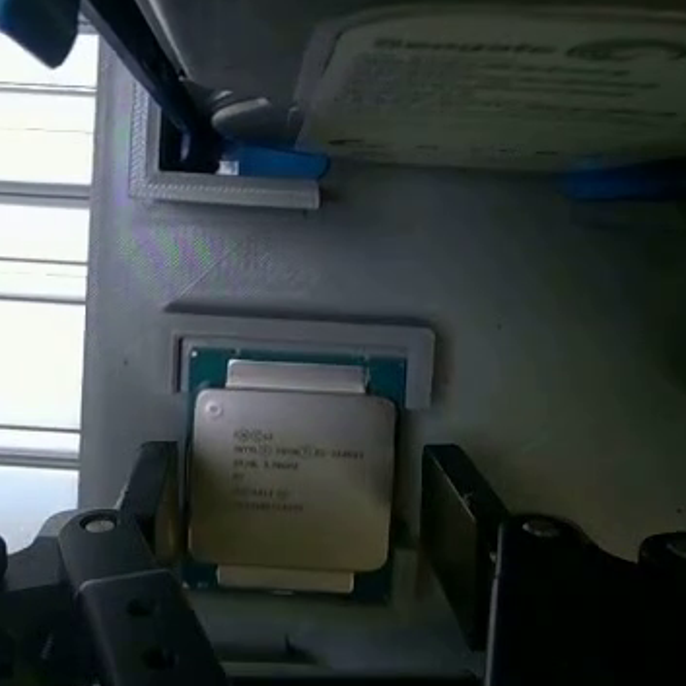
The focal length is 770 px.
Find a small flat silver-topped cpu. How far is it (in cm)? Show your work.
Pixel: (288, 475)
Edges: (288, 570), (293, 391)
Apparent size = √((293 − 288)² + (570 − 391)²) = 179 px
Real size ≈ 3.7 cm
Depth = focal length × real size ÷ apparent size = 770 × 3.7 ÷ 179 = 15.9 cm
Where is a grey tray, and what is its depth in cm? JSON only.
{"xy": [261, 257], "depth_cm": 16.7}
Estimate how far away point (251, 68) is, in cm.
7.3
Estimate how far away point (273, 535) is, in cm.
15.7
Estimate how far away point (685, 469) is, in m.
0.168
